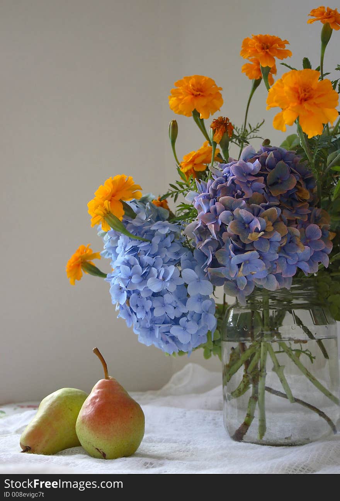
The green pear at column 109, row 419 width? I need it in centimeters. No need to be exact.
7
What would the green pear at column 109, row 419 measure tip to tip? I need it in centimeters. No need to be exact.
12
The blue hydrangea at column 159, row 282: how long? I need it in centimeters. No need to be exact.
16
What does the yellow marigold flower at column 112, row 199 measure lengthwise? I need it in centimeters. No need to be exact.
6
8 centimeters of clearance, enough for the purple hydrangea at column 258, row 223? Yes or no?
No.
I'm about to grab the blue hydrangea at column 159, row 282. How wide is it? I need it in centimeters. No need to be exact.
10
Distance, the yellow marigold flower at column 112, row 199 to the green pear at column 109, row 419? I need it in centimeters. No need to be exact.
23
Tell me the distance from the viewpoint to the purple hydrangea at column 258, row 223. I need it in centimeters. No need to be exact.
73
